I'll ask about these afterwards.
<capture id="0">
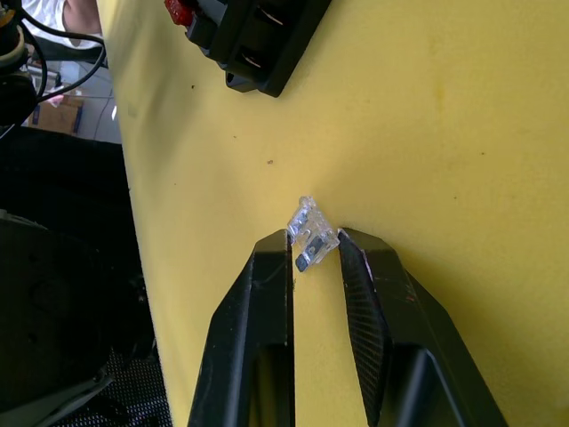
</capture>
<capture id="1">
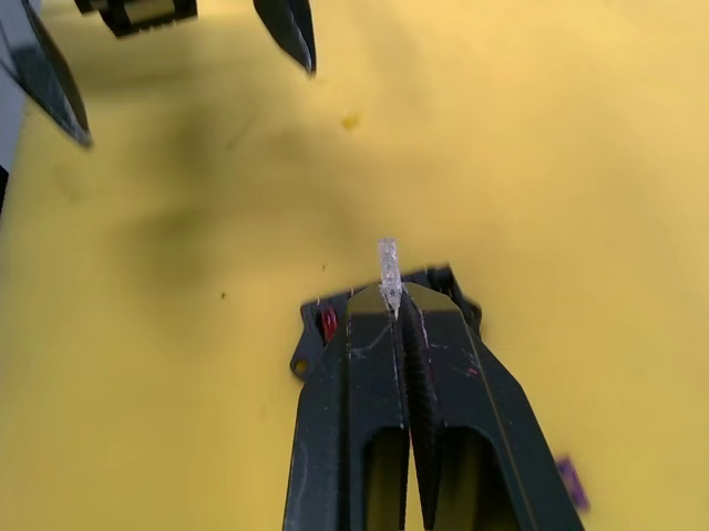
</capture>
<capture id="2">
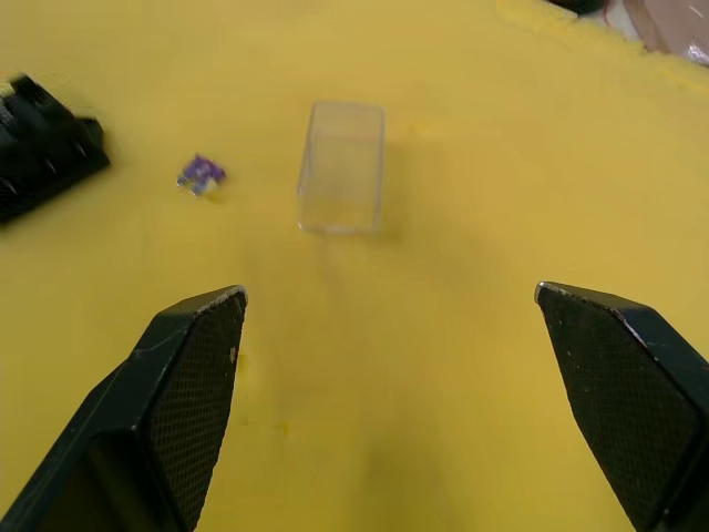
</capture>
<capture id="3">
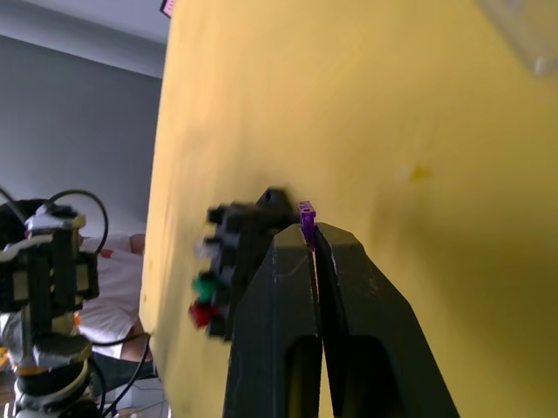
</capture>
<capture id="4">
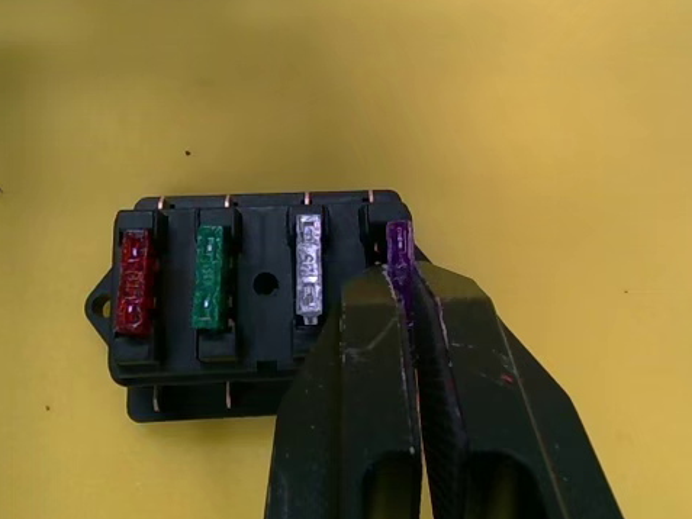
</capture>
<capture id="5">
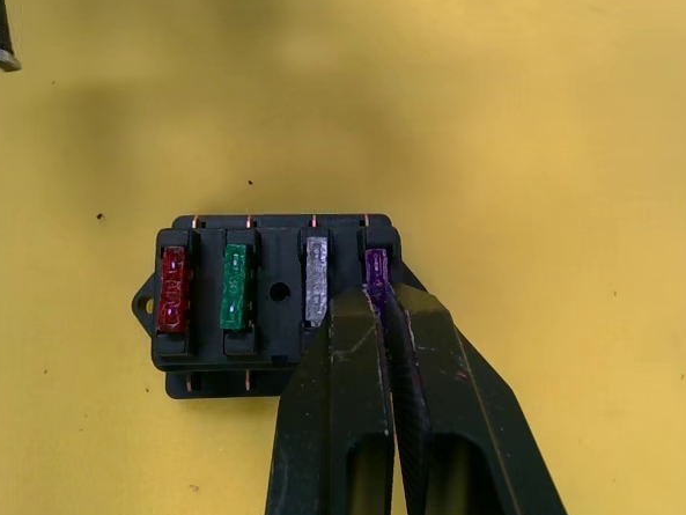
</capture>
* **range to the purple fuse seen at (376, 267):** 11.6 cm
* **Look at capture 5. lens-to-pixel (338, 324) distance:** 7.4 cm
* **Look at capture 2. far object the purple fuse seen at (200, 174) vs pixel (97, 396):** the purple fuse seen at (200, 174)
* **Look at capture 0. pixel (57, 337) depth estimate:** 25.3 cm
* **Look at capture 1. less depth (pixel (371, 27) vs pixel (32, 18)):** pixel (32, 18)
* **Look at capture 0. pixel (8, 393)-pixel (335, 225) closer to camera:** pixel (335, 225)
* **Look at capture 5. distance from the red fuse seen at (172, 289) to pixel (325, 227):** 4.3 cm
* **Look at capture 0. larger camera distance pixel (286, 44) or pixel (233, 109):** pixel (233, 109)
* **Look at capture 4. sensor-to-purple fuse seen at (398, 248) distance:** 10.7 cm
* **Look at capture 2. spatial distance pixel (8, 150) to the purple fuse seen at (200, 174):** 7.7 cm
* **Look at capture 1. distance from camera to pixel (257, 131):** 24.3 cm
